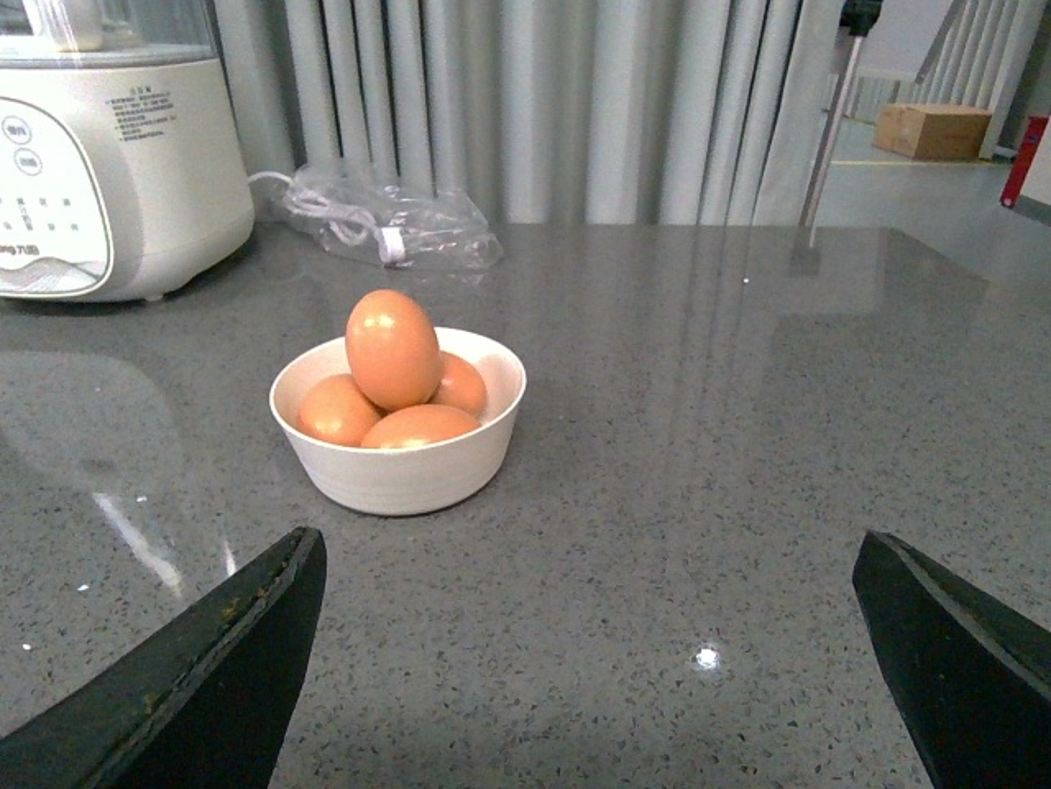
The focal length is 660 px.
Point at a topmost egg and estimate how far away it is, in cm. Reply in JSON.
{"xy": [391, 341], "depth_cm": 29.0}
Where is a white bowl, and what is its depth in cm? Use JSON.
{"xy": [429, 477], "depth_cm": 27.7}
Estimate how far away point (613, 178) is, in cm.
71.1
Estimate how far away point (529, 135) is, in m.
0.69
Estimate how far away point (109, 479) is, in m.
0.32
